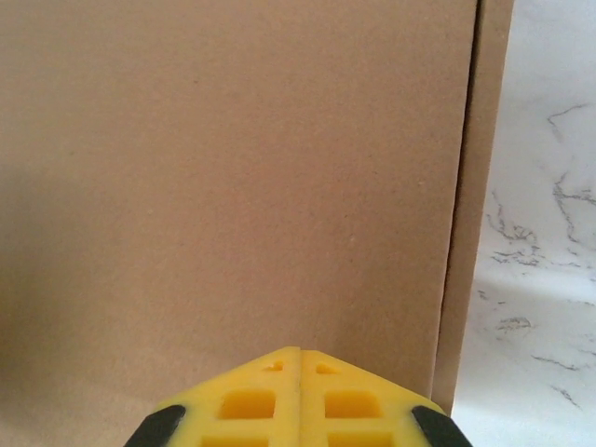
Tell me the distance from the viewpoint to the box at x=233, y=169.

about 12.3 cm

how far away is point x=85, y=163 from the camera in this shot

about 14.0 cm

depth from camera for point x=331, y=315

about 11.6 cm

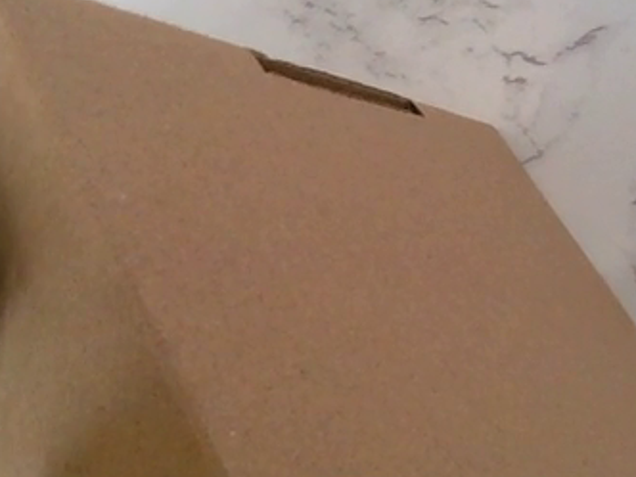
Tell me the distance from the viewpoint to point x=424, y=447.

about 10.1 cm

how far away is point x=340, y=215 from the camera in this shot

about 12.7 cm

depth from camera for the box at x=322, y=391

about 9.5 cm

